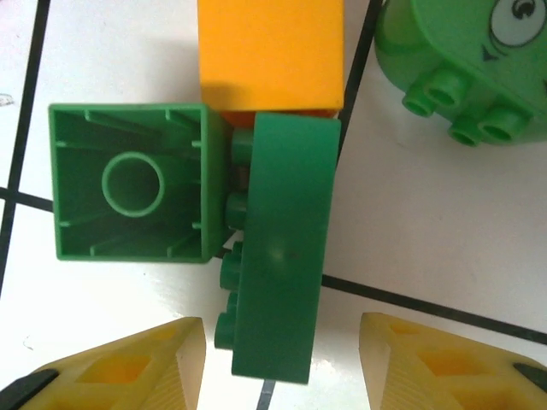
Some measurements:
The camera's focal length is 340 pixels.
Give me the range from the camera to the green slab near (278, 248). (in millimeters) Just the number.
77

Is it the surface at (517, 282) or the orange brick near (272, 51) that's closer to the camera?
orange brick near (272, 51)

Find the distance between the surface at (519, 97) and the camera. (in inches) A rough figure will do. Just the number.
3

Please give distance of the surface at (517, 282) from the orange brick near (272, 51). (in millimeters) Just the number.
103

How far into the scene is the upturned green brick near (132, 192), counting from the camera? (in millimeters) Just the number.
74

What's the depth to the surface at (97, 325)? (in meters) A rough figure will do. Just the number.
0.12

